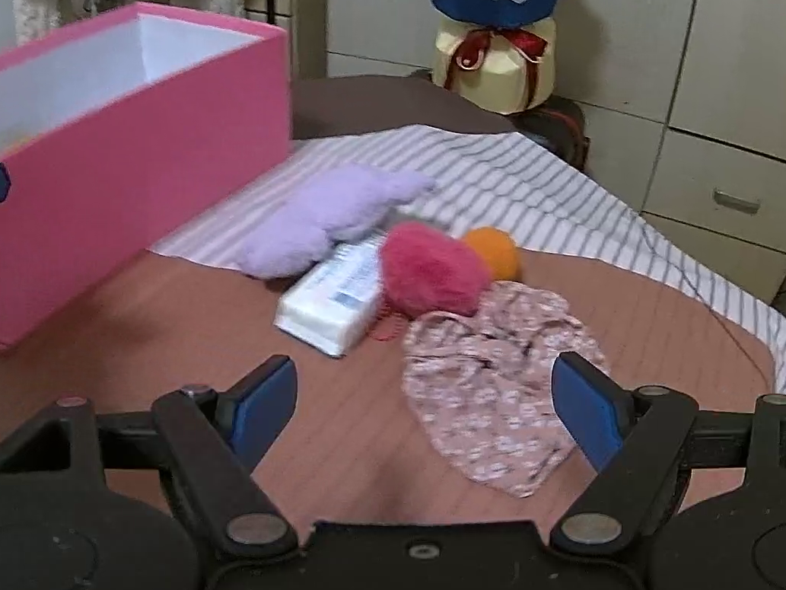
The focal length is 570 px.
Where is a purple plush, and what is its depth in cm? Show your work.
Pixel: (332, 217)
Endpoints: (237, 269), (395, 170)
Apparent size = sqrt((395 - 237)**2 + (269 - 170)**2) = 186 px
Physical size ~ 10.8 cm
Distance = focal length * physical size / apparent size = 570 * 10.8 / 186 = 33.1 cm
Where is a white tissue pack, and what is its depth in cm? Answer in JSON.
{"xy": [332, 301], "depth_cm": 28.9}
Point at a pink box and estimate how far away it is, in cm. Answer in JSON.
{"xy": [126, 186], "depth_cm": 30.9}
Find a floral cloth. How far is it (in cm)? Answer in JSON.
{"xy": [491, 400], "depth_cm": 23.9}
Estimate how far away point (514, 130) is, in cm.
55.7
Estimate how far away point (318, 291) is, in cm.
29.6
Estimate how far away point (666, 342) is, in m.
0.309
